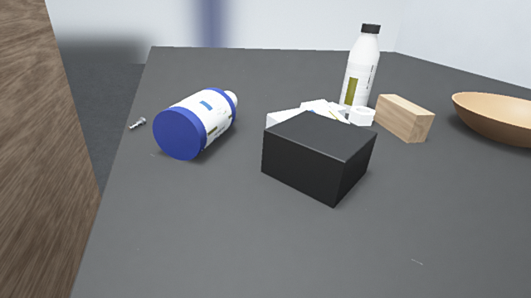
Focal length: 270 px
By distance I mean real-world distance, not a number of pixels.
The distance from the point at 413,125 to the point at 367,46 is 15.3 cm.
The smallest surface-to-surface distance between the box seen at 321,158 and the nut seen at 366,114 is 13.5 cm.
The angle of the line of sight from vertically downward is 61°.
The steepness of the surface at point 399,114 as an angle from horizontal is 90°.
